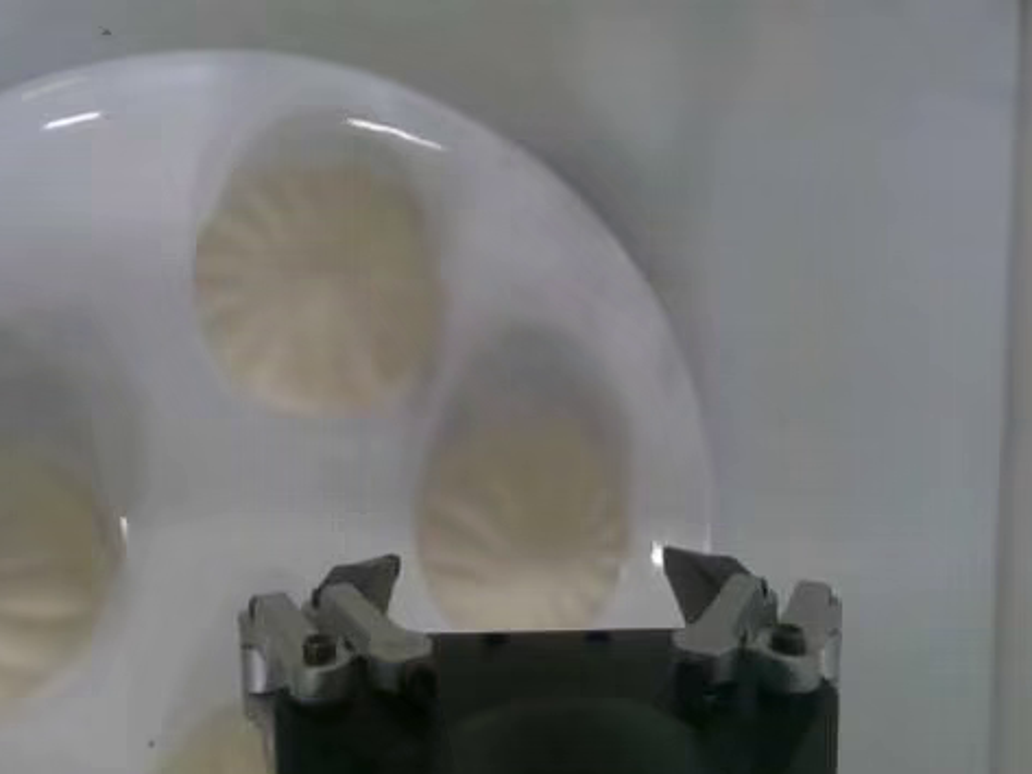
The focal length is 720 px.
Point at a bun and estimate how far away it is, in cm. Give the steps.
Position in the image: (522, 506)
Opposite edges: (419, 522), (626, 517)
Size in the image = sqrt((626 - 419)**2 + (522 - 517)**2) = 207 px
Real size ~ 8.1 cm
Distance from the camera = focal length * real size / size in the image = 720 * 8.1 / 207 = 28.2 cm
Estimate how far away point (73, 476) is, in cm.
23.8
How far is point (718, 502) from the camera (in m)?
0.308
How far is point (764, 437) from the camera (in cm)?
31.3
